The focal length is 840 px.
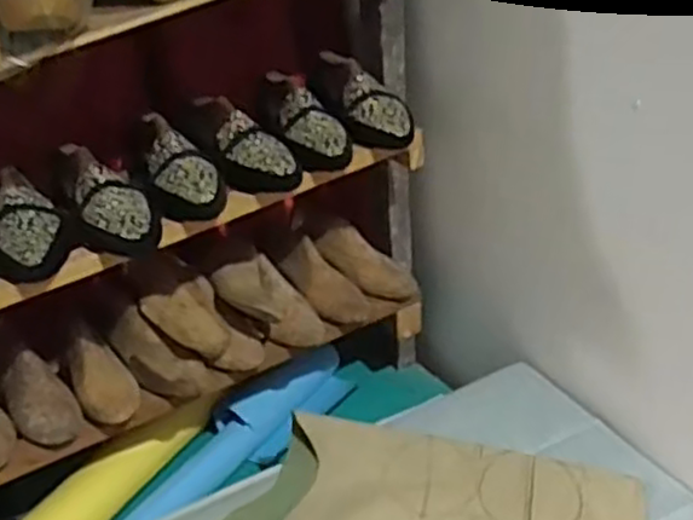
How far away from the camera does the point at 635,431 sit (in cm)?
97.9

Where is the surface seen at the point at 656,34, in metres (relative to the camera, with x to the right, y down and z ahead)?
(0.296, -0.216, 0.818)

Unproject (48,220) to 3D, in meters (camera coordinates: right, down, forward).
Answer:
(-0.325, -0.043, 0.899)

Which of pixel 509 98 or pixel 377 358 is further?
pixel 377 358

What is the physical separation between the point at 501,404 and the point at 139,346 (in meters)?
0.473

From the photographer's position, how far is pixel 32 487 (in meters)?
1.041

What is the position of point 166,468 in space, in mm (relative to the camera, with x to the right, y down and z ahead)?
(-258, 299, 1188)

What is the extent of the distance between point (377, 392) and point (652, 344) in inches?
20.74

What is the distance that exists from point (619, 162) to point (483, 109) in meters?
0.242

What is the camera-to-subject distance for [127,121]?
1.128 meters

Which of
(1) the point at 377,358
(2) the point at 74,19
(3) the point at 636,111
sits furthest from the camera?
(1) the point at 377,358

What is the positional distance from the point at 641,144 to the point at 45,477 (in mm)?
820

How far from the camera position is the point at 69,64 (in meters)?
1.072

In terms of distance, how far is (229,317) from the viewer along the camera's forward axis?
112.6 centimetres

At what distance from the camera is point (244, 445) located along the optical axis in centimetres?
122.5

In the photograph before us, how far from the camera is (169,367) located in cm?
105.8

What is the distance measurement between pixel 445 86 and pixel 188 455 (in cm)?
63.6

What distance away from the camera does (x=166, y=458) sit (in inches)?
46.70

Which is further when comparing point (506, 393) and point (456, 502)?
point (506, 393)

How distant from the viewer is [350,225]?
129.2cm

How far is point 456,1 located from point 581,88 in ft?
0.682

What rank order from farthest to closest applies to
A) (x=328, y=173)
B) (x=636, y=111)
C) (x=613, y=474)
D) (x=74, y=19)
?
(x=328, y=173) → (x=613, y=474) → (x=636, y=111) → (x=74, y=19)

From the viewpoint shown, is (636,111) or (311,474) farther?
(311,474)
